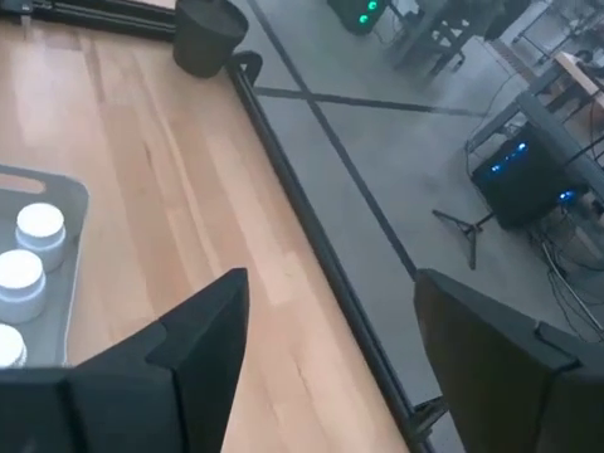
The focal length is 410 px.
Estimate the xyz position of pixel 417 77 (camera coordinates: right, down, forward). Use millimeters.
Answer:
(942, -1225, 3381)

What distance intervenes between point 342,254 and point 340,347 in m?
1.319

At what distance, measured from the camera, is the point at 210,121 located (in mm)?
639

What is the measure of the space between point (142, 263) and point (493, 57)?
5073mm

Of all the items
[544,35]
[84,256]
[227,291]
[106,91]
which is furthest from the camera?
[544,35]

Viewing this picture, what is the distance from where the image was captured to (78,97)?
1.757 ft

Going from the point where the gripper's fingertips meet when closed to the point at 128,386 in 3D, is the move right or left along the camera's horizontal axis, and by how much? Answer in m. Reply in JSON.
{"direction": "left", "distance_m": 0.026}

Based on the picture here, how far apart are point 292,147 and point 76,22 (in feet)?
4.937

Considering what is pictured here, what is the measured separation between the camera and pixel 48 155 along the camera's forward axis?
1.531 feet

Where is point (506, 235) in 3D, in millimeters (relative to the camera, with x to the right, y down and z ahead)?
(1300, 60, 2645)

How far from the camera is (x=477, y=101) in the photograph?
3729 mm

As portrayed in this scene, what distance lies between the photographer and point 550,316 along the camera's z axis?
2.379 m

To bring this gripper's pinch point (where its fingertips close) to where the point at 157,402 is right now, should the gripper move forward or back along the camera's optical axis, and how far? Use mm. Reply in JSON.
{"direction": "back", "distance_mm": 55}

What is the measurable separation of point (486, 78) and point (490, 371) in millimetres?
4720

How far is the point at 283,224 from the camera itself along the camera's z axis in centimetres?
59.1

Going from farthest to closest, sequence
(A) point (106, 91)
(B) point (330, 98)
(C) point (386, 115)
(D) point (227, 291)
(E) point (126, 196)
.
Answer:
(C) point (386, 115), (B) point (330, 98), (A) point (106, 91), (E) point (126, 196), (D) point (227, 291)

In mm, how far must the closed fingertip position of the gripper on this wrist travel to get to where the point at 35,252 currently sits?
336

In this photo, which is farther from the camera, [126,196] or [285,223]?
[285,223]

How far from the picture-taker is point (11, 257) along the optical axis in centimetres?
31.4

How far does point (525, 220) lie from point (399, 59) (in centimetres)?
165.1

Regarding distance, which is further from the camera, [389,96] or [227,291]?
[389,96]

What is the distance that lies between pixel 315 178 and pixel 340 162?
0.814 ft

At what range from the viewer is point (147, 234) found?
0.475m

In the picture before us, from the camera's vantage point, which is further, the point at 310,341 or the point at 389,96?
the point at 389,96

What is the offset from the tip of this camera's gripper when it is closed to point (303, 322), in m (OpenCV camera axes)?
(-0.004, 0.103, 0.406)

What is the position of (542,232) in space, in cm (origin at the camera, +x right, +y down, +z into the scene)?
(161.8, 3.8, 279.8)

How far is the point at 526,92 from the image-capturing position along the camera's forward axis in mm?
2790
